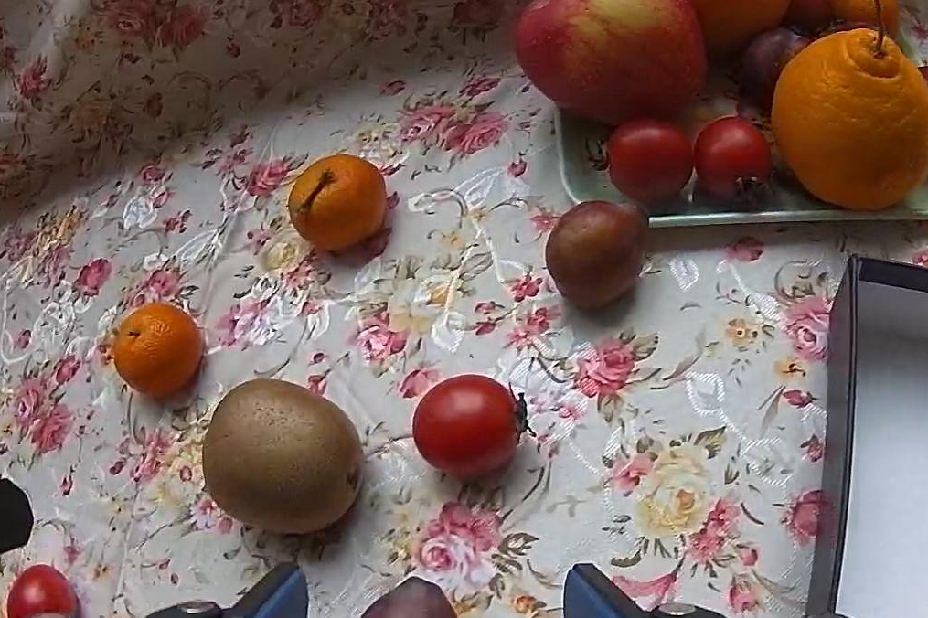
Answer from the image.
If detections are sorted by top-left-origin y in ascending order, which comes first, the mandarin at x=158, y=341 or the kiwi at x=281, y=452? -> The mandarin
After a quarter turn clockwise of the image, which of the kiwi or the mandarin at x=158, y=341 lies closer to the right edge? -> The mandarin
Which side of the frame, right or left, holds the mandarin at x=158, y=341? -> Left
